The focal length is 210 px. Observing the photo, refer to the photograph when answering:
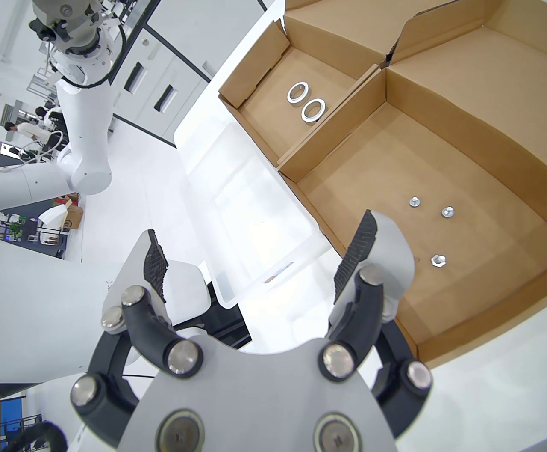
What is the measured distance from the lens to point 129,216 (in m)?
2.592

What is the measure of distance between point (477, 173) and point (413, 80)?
145mm

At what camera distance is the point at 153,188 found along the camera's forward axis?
2.374 metres

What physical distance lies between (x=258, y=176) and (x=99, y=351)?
41.8cm

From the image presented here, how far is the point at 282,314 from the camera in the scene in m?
0.362

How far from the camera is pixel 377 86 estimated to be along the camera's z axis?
11.88 inches

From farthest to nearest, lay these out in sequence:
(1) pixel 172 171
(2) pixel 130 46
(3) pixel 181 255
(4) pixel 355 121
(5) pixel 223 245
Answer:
(1) pixel 172 171 → (3) pixel 181 255 → (2) pixel 130 46 → (5) pixel 223 245 → (4) pixel 355 121

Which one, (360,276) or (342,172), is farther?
(342,172)

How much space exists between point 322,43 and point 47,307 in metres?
0.678

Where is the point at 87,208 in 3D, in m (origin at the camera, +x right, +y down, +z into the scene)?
(-3.300, -0.187, 3.783)

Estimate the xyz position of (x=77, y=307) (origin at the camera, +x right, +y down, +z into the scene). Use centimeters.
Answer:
(-32.0, 15.4, 34.0)

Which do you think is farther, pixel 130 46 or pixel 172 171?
pixel 172 171

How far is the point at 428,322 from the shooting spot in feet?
0.785

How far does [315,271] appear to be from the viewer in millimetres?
342

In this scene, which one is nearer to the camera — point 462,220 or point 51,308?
point 462,220

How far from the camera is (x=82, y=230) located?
3.680 meters

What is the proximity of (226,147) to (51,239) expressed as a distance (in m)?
4.770

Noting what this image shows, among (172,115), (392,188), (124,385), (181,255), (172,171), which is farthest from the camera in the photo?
(172,171)

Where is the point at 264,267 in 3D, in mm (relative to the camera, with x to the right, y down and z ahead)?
(0, 96, 404)

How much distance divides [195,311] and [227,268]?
0.582 feet

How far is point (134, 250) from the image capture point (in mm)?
101

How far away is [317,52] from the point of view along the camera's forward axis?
420 mm
